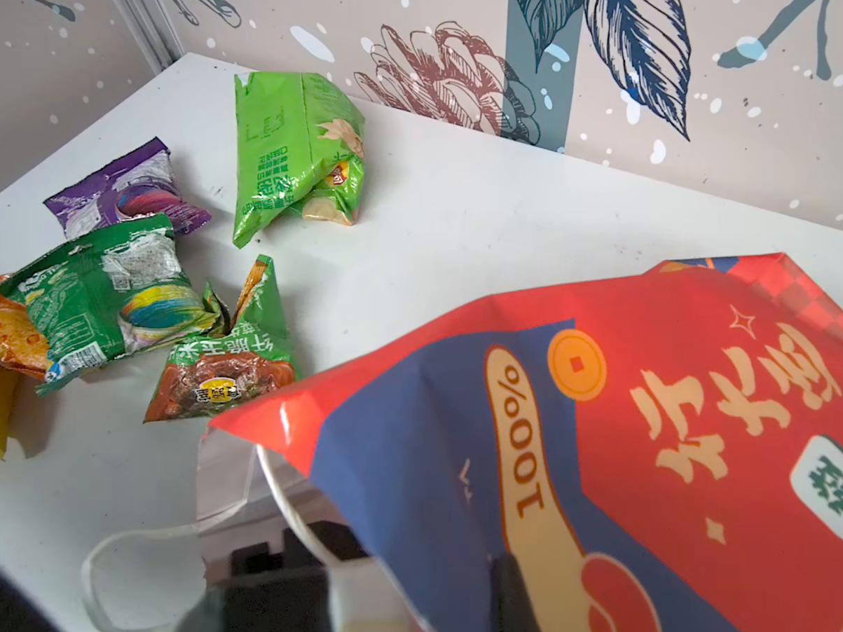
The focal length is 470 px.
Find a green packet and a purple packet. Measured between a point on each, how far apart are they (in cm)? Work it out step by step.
Green packet: at (298, 123), depth ≈ 48.7 cm
Purple packet: at (130, 190), depth ≈ 47.9 cm
Offset in the image plane ≈ 18.1 cm
Depth offset = 48.7 - 47.9 = 0.8 cm
Distance = sqrt(offset in the image plane^2 + depth offset^2) = sqrt(18.1^2 + 0.8^2) = 18.1 cm
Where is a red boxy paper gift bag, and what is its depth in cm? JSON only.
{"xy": [668, 432], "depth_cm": 14.1}
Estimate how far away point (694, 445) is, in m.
0.141
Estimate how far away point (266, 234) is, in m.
0.517
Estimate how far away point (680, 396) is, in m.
0.150
